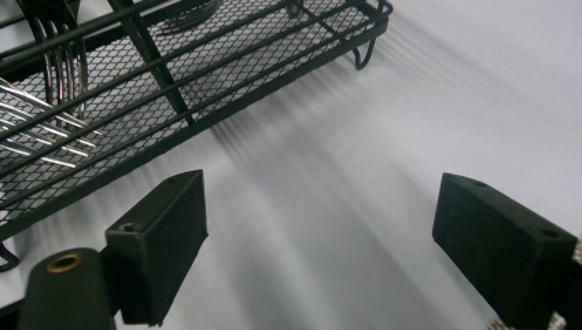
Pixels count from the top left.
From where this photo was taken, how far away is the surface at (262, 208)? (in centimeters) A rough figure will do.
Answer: 13 centimetres.
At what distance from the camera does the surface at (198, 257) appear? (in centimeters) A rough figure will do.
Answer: 12 centimetres.
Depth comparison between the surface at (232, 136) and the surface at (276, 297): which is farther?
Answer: The surface at (232, 136).
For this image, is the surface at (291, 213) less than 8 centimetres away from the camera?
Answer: No.
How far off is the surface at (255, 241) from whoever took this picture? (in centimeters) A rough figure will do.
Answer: 12 centimetres.
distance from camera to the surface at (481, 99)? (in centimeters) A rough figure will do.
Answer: 15 centimetres.
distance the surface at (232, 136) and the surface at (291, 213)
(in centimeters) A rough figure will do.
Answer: 5 centimetres.
